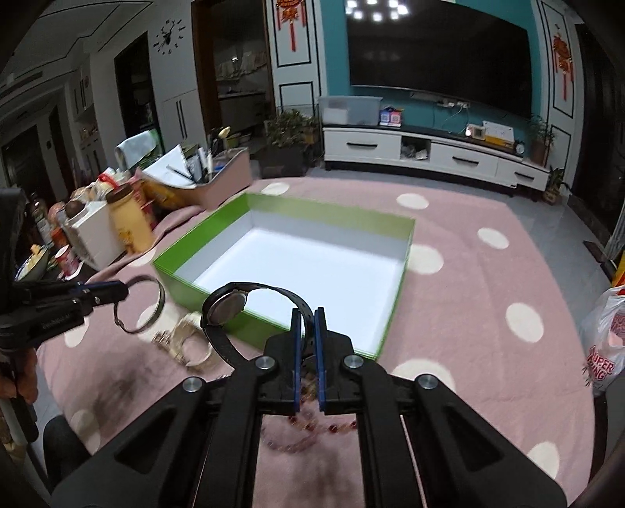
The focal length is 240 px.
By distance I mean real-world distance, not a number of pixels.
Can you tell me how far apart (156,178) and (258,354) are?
0.414 metres

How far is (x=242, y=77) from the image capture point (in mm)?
3177

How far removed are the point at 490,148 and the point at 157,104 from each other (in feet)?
11.739

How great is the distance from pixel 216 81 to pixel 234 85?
4.786 feet

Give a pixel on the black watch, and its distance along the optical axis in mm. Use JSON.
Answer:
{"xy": [231, 307], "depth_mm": 143}

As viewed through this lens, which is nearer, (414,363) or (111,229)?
(414,363)

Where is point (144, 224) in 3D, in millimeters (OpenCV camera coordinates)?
(-331, -59, 399)

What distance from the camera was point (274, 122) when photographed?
1.823m

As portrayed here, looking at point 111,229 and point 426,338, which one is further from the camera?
point 111,229

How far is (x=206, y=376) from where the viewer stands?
212 mm

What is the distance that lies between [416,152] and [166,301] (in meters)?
1.919

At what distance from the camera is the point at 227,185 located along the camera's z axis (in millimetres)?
538

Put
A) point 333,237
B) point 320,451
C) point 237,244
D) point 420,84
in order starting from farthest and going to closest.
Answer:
point 420,84
point 237,244
point 333,237
point 320,451

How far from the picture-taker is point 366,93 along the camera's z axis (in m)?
1.653

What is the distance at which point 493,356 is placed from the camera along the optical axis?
19.2cm

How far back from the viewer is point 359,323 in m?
0.256

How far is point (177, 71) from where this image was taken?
1.828 meters

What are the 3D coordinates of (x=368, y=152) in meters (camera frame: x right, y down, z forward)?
(0.457, -0.772, 1.696)
